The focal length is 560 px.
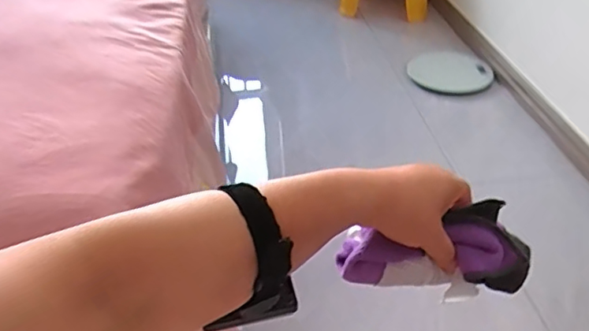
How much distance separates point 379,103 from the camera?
188.7 centimetres

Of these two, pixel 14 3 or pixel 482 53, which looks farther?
pixel 482 53

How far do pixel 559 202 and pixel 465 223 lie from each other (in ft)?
3.29

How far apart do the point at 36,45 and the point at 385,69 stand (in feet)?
4.35

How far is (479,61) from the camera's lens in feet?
6.13

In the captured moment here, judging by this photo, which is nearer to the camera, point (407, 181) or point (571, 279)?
point (407, 181)

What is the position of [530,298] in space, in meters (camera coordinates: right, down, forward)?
(0.456, 0.257, 1.060)

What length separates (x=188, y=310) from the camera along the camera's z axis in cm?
34.0

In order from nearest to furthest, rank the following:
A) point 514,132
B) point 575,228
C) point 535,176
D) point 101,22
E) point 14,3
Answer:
point 101,22 → point 14,3 → point 575,228 → point 535,176 → point 514,132

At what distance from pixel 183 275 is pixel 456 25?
1.97 metres

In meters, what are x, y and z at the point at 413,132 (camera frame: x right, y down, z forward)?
(0.363, -0.102, 1.698)

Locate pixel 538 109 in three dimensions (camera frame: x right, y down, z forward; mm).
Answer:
(738, -168, 1661)

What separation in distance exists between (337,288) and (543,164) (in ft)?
2.52

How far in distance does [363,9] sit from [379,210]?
1857mm

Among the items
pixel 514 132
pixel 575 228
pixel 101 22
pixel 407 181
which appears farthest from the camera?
pixel 514 132

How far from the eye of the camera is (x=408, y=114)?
177.4 cm

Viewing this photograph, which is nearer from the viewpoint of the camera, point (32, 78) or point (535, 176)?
point (32, 78)

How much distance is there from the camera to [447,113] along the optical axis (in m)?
1.70

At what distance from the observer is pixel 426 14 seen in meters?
2.17

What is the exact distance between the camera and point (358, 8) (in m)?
2.08

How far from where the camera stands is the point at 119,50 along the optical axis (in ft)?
2.61

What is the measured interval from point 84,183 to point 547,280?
914mm

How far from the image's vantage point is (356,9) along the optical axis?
209.3 centimetres
